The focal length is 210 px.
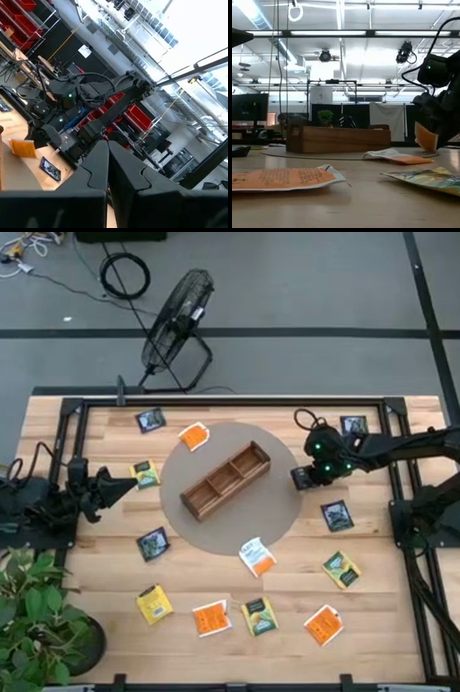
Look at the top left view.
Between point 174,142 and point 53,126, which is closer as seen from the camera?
point 53,126

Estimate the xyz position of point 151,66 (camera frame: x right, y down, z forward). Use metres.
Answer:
(0.775, -1.007, 4.455)

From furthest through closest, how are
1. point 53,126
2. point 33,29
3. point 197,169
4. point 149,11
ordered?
point 33,29
point 149,11
point 197,169
point 53,126

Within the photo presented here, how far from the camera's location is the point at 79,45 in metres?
4.340

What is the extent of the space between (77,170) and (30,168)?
1.578 feet

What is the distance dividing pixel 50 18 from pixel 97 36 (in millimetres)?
1080

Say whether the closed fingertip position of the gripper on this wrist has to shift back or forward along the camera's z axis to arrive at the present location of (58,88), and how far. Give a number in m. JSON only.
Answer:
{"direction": "forward", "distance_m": 0.377}

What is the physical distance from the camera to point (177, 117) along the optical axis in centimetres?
445.5

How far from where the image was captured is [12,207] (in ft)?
0.106

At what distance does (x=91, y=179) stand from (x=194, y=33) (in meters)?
4.046

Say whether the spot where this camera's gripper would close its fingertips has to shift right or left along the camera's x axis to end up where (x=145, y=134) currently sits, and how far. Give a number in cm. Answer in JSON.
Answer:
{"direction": "right", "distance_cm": 58.9}

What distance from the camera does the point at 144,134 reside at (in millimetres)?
4049

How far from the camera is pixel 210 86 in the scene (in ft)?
13.701

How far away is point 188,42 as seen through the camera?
3.847m

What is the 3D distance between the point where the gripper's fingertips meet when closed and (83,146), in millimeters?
652

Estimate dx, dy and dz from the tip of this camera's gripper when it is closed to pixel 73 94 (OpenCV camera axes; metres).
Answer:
(-0.099, -0.068, 0.394)

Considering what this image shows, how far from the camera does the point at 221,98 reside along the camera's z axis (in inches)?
159.61

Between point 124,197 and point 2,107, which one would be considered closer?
point 124,197

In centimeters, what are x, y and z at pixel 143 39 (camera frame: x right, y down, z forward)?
(58.2, -151.5, 428.1)

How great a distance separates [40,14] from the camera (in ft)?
13.915

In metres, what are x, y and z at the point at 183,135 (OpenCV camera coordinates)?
(1.421, 0.457, 4.460)

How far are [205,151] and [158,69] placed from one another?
6.290ft

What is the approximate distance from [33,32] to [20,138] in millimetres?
4220

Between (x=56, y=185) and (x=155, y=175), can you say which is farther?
(x=56, y=185)

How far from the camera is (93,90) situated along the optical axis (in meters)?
0.580

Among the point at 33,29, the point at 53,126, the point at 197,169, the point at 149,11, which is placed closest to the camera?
the point at 53,126

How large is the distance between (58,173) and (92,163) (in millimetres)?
564
